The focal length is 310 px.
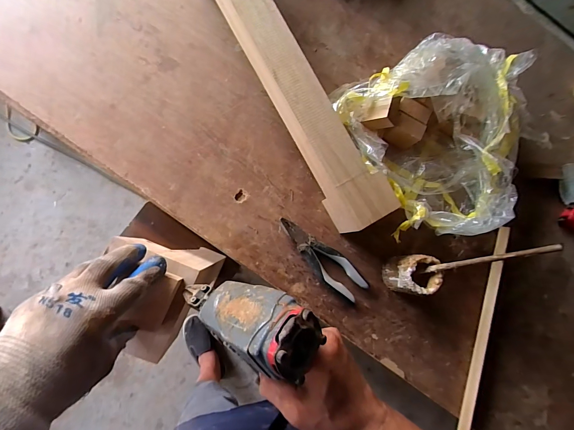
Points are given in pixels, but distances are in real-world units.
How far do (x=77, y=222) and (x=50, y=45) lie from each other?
0.817 metres

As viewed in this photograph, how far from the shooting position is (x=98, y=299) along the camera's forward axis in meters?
0.262

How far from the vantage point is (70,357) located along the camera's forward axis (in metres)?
0.236

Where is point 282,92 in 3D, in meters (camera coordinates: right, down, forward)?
(-0.007, -0.193, 0.485)

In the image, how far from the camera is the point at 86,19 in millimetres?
556

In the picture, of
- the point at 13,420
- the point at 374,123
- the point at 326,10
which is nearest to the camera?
the point at 13,420

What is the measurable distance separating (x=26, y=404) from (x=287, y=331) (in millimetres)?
194

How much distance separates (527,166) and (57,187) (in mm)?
1482

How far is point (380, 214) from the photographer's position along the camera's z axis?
48.9cm

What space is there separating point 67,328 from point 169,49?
0.517 meters

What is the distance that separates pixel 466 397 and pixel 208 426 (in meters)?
0.479

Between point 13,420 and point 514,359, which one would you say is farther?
point 514,359

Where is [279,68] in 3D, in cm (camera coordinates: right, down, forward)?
(-1.2, -23.2, 48.5)

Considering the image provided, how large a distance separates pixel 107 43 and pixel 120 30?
34mm

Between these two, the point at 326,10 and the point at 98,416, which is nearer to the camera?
the point at 326,10

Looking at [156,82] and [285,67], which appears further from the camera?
[156,82]

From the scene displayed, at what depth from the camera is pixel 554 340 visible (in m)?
0.589

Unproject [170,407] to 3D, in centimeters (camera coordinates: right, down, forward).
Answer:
(-42.9, 71.0, 113.1)

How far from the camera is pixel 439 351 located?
569mm

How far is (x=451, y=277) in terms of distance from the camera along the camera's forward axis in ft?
1.944

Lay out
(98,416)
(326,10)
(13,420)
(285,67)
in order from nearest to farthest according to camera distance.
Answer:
(13,420), (285,67), (326,10), (98,416)

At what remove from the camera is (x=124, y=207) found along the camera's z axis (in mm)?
1186

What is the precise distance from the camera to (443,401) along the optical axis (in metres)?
0.552
